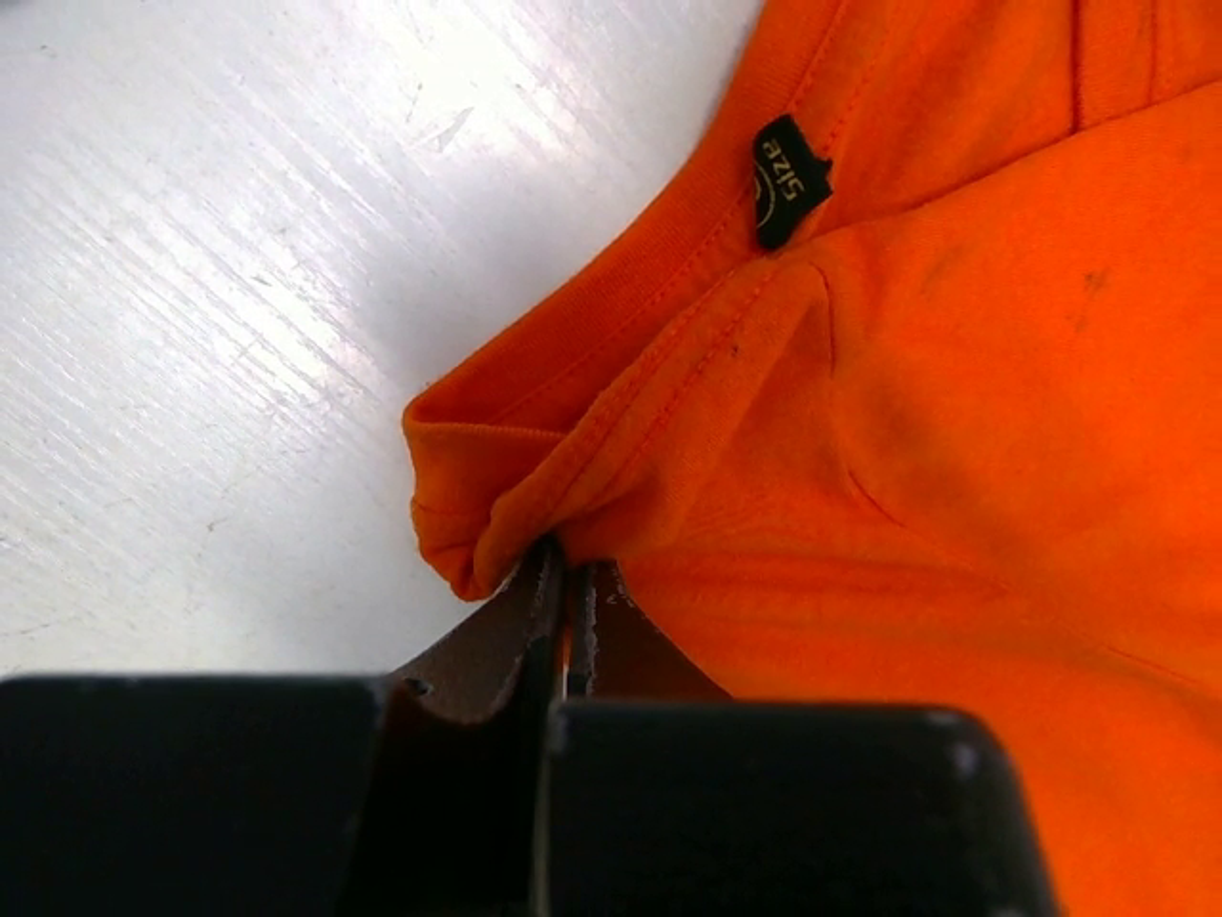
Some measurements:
d(the fabric at (898, 457), the black size label at (791, 176)) ... 6.3 centimeters
the black size label long side ... 2.0 centimeters
the black size label width estimate ... 1.4 centimeters
farther from lens, the fabric or the black size label ... the fabric
